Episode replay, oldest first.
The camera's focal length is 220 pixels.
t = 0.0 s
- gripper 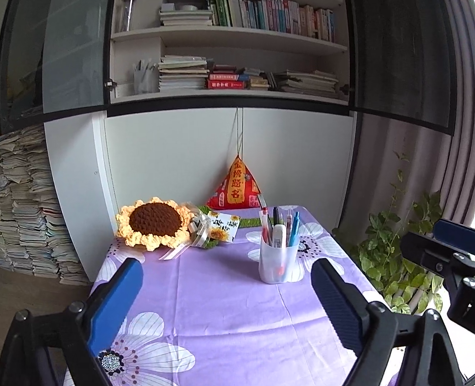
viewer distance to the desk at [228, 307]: 35.7 centimeters
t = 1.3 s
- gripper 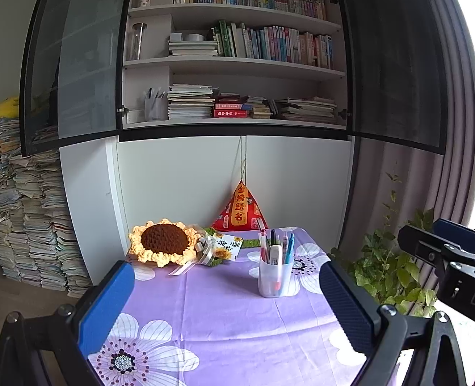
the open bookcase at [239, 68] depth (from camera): 92.4 centimeters
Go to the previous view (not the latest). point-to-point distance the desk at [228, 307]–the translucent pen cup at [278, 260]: 12.5 centimeters
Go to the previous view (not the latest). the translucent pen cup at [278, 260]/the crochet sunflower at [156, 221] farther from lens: the crochet sunflower
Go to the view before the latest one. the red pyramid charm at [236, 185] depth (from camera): 75.4 centimeters
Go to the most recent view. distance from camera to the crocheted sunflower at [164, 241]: 54.6 centimeters
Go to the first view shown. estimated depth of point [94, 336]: 5.6 centimeters
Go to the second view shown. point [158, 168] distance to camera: 83.3 centimeters
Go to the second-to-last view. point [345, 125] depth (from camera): 88.1 centimeters
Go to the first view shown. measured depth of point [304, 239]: 55.3 centimeters
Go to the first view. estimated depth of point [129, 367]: 22.3 centimeters
